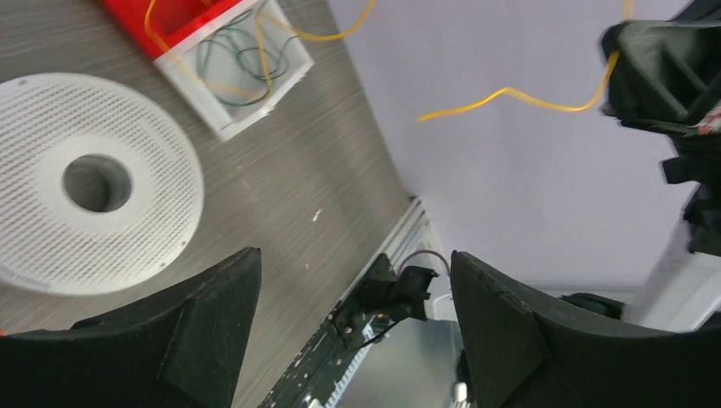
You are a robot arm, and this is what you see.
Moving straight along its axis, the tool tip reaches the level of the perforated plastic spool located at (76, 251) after 4 in.
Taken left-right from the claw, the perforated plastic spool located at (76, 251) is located 10 in left.
